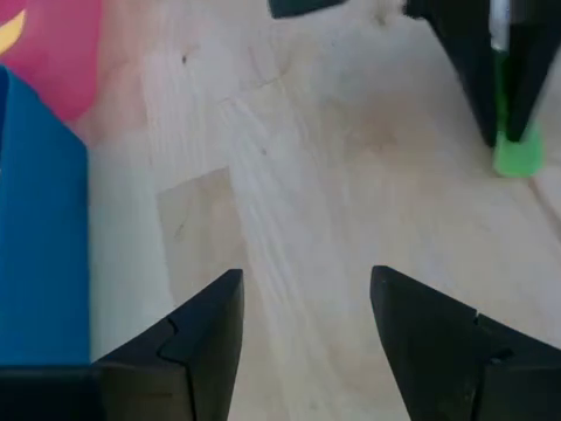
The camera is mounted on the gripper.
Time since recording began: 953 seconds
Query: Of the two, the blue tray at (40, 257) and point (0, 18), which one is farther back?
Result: point (0, 18)
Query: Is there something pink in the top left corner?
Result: Yes, there is.
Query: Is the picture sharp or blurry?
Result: Rather blurry
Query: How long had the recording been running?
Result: 953 seconds
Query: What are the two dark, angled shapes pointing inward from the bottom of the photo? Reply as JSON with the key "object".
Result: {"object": "gripper fingers"}
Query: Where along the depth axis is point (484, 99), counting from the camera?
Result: about 17.3 centimeters
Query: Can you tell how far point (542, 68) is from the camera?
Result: about 16.0 centimeters
